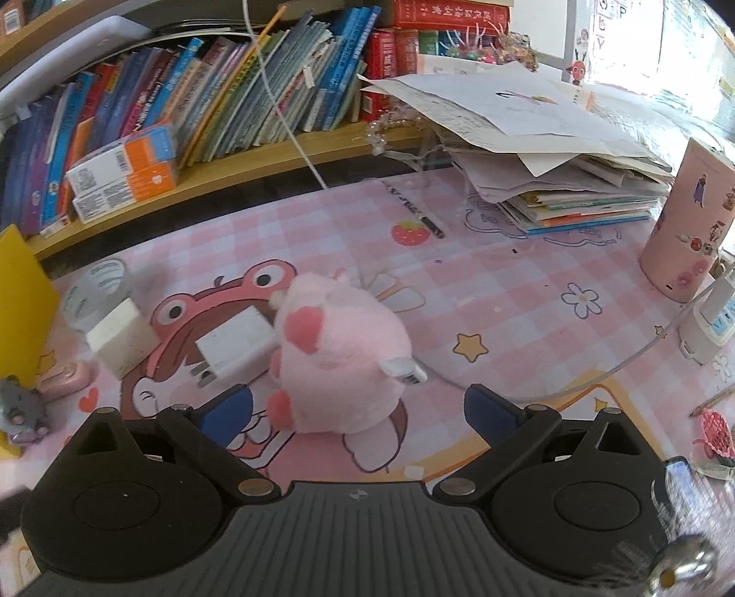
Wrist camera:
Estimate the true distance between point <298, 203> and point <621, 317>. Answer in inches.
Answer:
Approximately 14.4 inches
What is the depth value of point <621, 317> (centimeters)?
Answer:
Approximately 24.5 centimeters
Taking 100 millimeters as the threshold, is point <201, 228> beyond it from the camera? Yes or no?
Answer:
Yes
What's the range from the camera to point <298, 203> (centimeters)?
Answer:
Approximately 38.6 centimeters
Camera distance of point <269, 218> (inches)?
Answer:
Approximately 14.5 inches
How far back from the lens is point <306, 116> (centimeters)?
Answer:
Approximately 42.4 centimeters
